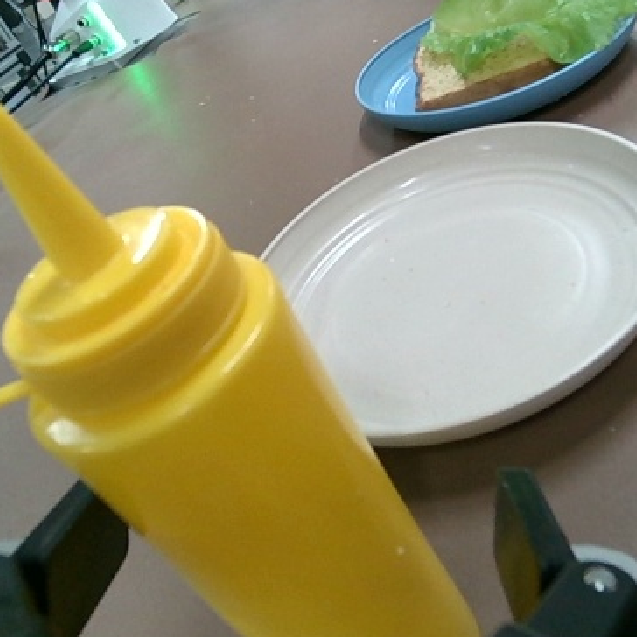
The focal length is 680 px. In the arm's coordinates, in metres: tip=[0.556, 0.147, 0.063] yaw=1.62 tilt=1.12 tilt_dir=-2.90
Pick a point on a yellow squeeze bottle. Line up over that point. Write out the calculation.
Yellow squeeze bottle: pixel (184, 394)
Going straight down, the gripper lands at: (316, 485)
Error right in the picture ≈ 0.012 m, after correcting for the viewing angle (in raw pixels, the point is left of the landing spot)
Error up in the picture ≈ -0.033 m, after correcting for the viewing angle (in raw pixels, the point is above the landing spot)
Picture right, in the arm's axes = (cos(yaw), sin(yaw)) = (cos(1.62), sin(1.62)) = (-0.049, 0.999)
Picture up, in the arm's axes = (-sin(yaw), cos(yaw)) = (-0.999, -0.049)
Move = error right · picture right + error up · picture up = 0.012 · (-0.049, 0.999) + (-0.033) · (-0.999, -0.049) = (0.032, 0.014) m
New position = tip + move = (0.556, 0.147) + (0.032, 0.014) = (0.588, 0.161) m
Distance to move = √(0.032² + 0.014²) = 0.035 m
Lined up before moving (within 0.02 m)? 0.035 ≥ 0.02, so no
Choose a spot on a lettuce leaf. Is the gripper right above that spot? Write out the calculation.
Lettuce leaf: pixel (525, 13)
Going straight down, the gripper lands at: (316, 485)
Error right in the picture ≈ 0.121 m
Error up in the picture ≈ 0.346 m
Picture right, in the arm's axes = (cos(yaw), sin(yaw)) = (cos(1.62), sin(1.62)) = (-0.049, 0.999)
Picture up, in the arm's axes = (-sin(yaw), cos(yaw)) = (-0.999, -0.049)
Move = error right · picture right + error up · picture up = 0.121 · (-0.049, 0.999) + 0.346 · (-0.999, -0.049) = (-0.352, 0.104) m
New position = tip + move = (0.556, 0.147) + (-0.352, 0.104) = (0.204, 0.251) m
Distance to move = √((-0.352)² + 0.104²) = 0.367 m
Lined up (within 0.02 m)? 0.367 ≥ 0.02, so no
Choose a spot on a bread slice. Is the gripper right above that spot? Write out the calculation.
Bread slice: pixel (506, 70)
Going straight down, the gripper lands at: (316, 485)
Error right in the picture ≈ 0.095 m
Error up in the picture ≈ 0.307 m
Picture right, in the arm's axes = (cos(yaw), sin(yaw)) = (cos(1.62), sin(1.62)) = (-0.049, 0.999)
Picture up, in the arm's axes = (-sin(yaw), cos(yaw)) = (-0.999, -0.049)
Move = error right · picture right + error up · picture up = 0.095 · (-0.049, 0.999) + 0.307 · (-0.999, -0.049) = (-0.311, 0.080) m
New position = tip + move = (0.556, 0.147) + (-0.311, 0.080) = (0.245, 0.227) m
Distance to move = √((-0.311)² + 0.080²) = 0.321 m
Lined up (within 0.02 m)? 0.321 ≥ 0.02, so no
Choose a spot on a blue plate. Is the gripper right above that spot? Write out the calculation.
Blue plate: pixel (385, 83)
Going straight down, the gripper lands at: (316, 485)
Error right in the picture ≈ 0.016 m
Error up in the picture ≈ 0.377 m
Picture right, in the arm's axes = (cos(yaw), sin(yaw)) = (cos(1.62), sin(1.62)) = (-0.049, 0.999)
Picture up, in the arm's axes = (-sin(yaw), cos(yaw)) = (-0.999, -0.049)
Move = error right · picture right + error up · picture up = 0.016 · (-0.049, 0.999) + 0.377 · (-0.999, -0.049) = (-0.377, -0.002) m
New position = tip + move = (0.556, 0.147) + (-0.377, -0.002) = (0.179, 0.145) m
Distance to move = √((-0.377)² + (-0.002)²) = 0.377 m
Lined up (within 0.02 m)? 0.377 ≥ 0.02, so no
